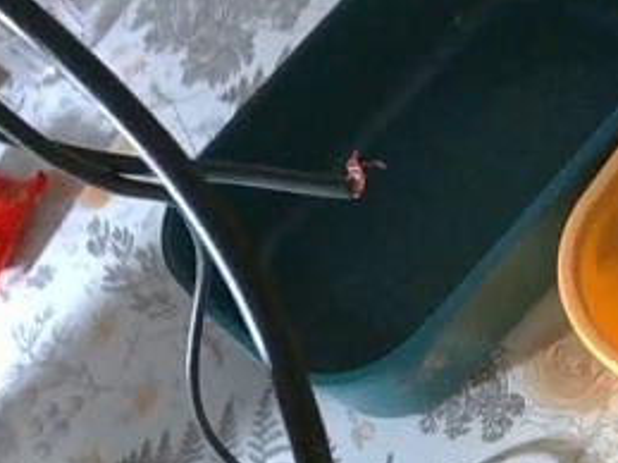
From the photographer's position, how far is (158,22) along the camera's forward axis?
2.115ft

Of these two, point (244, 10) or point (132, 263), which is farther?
point (244, 10)

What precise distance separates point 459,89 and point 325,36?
7.4 cm

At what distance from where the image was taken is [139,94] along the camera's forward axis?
61.0 centimetres

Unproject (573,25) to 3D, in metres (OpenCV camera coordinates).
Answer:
(0.127, -0.100, 0.461)

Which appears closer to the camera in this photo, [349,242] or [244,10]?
[349,242]

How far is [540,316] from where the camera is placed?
0.394 m

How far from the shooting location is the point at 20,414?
50.5 centimetres

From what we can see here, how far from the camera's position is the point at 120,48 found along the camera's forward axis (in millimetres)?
650

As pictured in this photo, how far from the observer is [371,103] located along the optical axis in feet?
1.587

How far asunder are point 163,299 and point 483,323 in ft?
0.658

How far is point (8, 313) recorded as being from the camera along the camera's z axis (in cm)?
55.5

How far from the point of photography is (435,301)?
1.361 ft

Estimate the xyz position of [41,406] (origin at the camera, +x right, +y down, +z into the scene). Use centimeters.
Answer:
(-14.7, 9.6, 50.1)

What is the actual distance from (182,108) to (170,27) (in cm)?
8.4

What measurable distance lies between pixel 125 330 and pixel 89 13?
30.3 cm

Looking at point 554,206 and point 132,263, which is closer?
point 554,206

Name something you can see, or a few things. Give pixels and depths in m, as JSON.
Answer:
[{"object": "teal bin", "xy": [502, 89], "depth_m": 0.462}]
